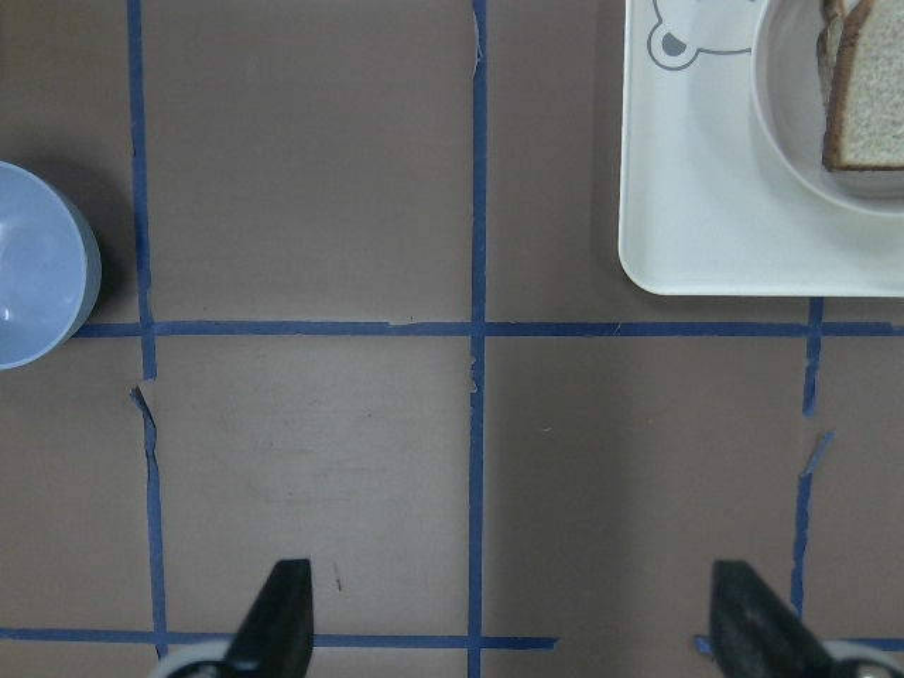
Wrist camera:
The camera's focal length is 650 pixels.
* **the bread near (865, 126) distance (gripper tips) (inches):** 16
